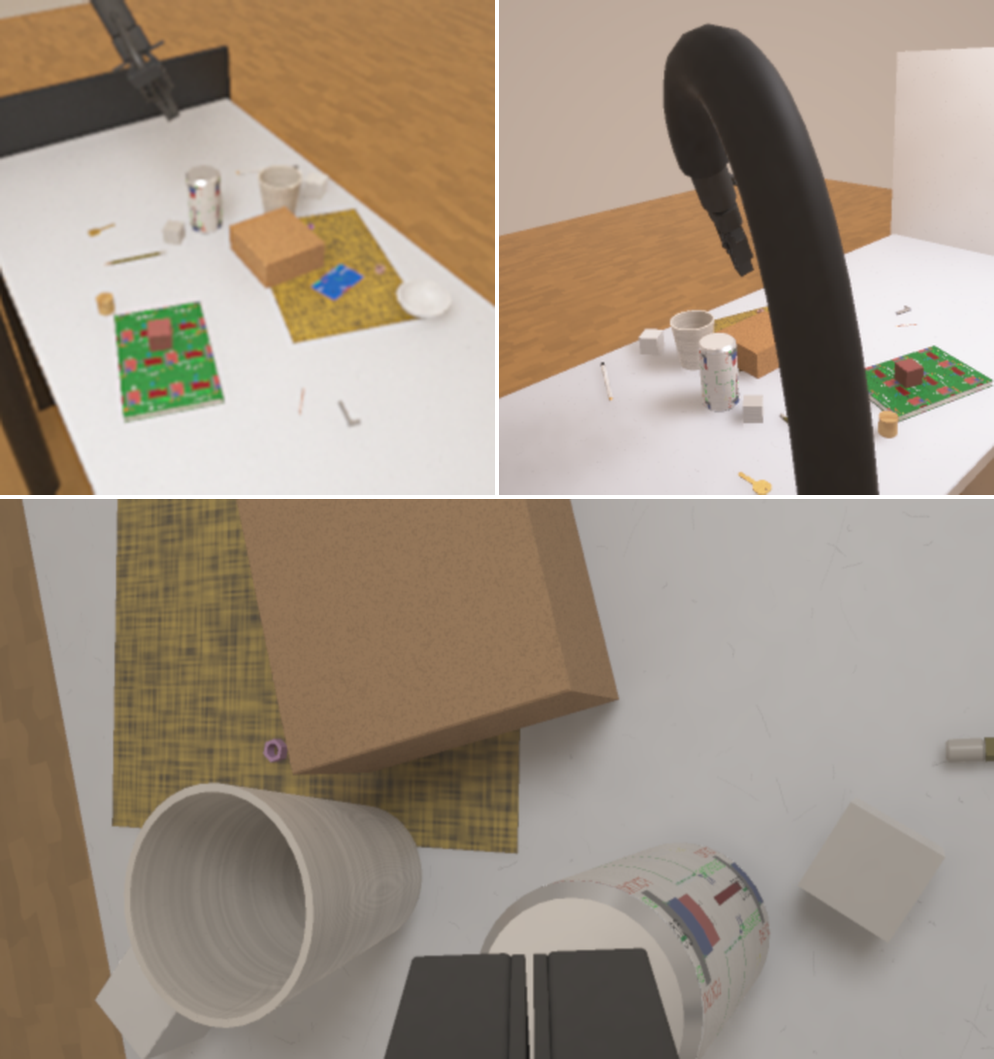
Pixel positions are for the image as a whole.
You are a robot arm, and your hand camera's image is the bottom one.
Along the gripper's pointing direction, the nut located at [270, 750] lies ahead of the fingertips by 32.2 centimeters.
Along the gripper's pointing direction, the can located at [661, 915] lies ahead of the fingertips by 12.7 centimeters.
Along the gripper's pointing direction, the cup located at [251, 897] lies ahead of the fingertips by 25.9 centimeters.
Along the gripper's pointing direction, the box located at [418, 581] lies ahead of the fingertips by 25.8 centimeters.
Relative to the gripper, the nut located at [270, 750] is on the left.
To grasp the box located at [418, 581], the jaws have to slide left.
